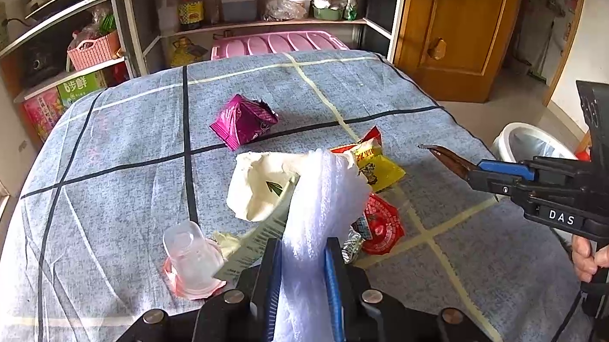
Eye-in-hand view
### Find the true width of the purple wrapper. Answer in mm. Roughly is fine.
55 millimetres

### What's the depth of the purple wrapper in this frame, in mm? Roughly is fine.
245 millimetres

